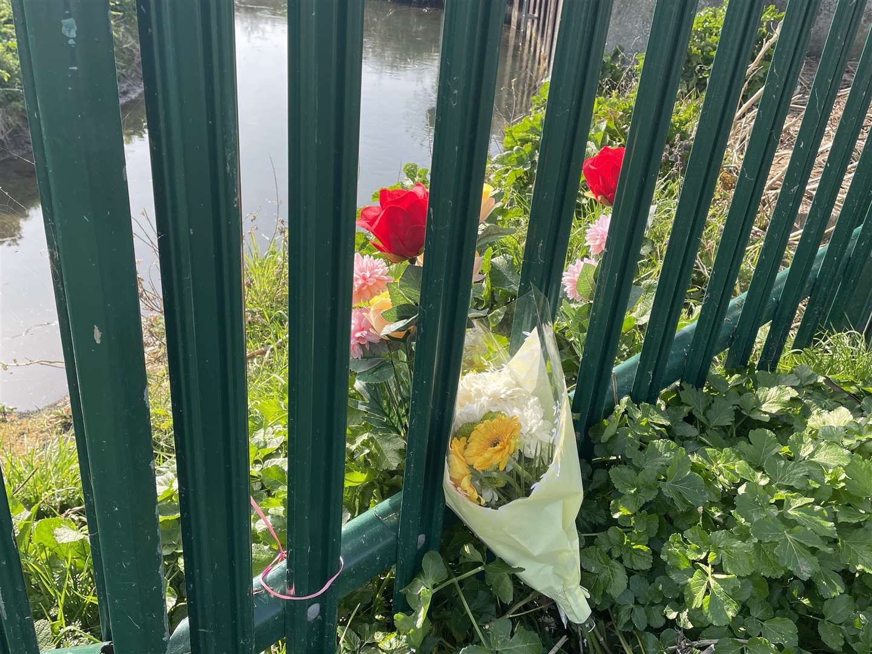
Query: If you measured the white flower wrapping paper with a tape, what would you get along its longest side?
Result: 1.3 feet
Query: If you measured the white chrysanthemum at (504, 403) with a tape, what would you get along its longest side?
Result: 0.5 feet
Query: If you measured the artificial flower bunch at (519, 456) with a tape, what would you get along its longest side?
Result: 1.4 feet
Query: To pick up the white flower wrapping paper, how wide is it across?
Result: 0.6 feet
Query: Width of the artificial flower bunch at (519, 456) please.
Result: 0.6 feet
